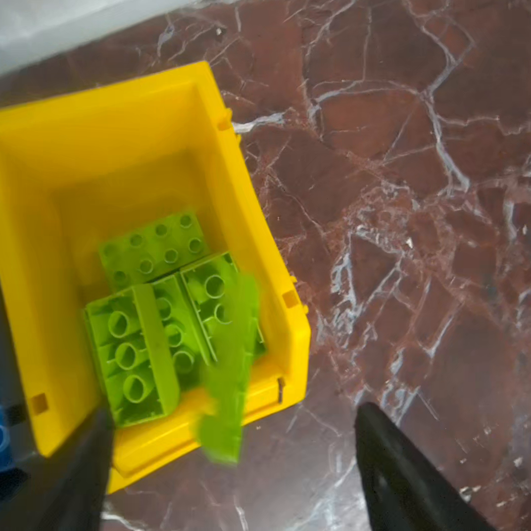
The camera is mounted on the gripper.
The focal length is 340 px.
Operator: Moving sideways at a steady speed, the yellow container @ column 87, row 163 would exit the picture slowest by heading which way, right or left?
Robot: right
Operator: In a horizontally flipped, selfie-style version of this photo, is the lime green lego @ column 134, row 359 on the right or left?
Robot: right
